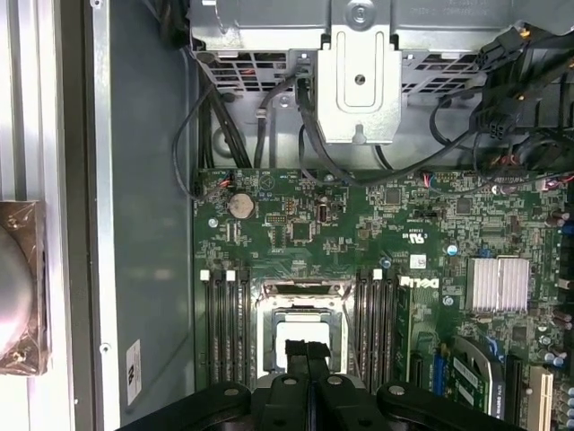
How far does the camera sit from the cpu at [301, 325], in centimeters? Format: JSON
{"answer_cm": 29.3}
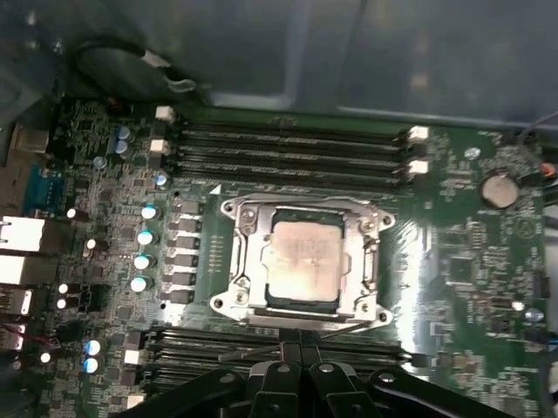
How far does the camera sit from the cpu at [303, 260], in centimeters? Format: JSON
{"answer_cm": 19.7}
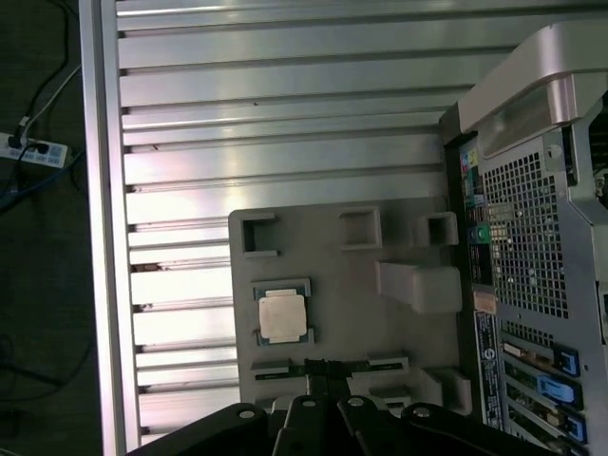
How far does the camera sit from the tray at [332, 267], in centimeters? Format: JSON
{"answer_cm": 36.8}
